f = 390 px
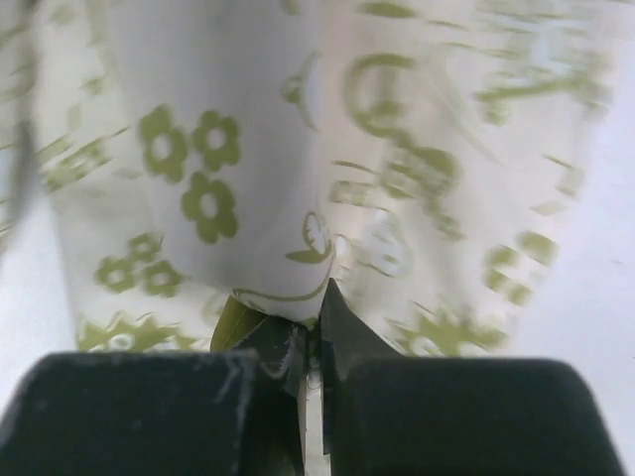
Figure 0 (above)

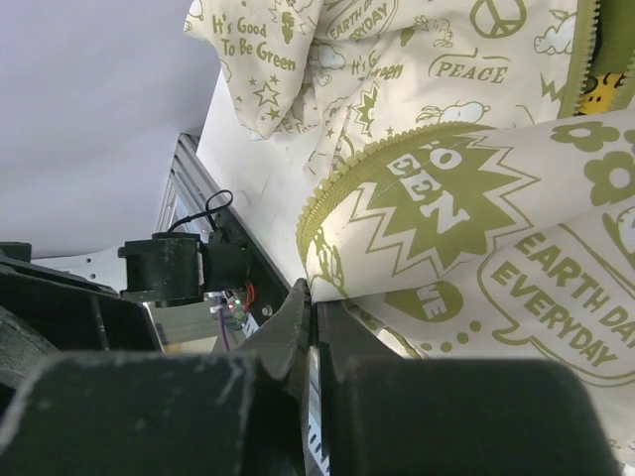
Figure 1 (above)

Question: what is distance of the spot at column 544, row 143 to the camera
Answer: The camera is separated from the spot at column 544, row 143 by 11.0 cm.

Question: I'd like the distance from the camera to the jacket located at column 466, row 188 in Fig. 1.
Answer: The depth of the jacket located at column 466, row 188 in Fig. 1 is 10.7 cm.

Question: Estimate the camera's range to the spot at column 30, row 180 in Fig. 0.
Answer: Along the camera's viewing axis, the spot at column 30, row 180 in Fig. 0 is 17.1 cm out.

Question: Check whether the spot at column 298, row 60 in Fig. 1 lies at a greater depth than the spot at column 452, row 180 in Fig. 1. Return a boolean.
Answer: true

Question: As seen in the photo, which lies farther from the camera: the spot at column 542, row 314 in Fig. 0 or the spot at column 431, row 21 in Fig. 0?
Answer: Of the two, the spot at column 542, row 314 in Fig. 0 and the spot at column 431, row 21 in Fig. 0, the farther is the spot at column 542, row 314 in Fig. 0.

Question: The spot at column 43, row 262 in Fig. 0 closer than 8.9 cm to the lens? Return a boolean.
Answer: false

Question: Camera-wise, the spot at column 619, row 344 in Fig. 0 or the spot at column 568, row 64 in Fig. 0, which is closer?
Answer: Checking the spot at column 619, row 344 in Fig. 0 against the spot at column 568, row 64 in Fig. 0, the one with less depth is the spot at column 568, row 64 in Fig. 0.

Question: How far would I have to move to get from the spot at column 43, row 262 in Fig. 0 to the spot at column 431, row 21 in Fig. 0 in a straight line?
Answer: A straight line from the spot at column 43, row 262 in Fig. 0 to the spot at column 431, row 21 in Fig. 0 would be 21.4 cm long.

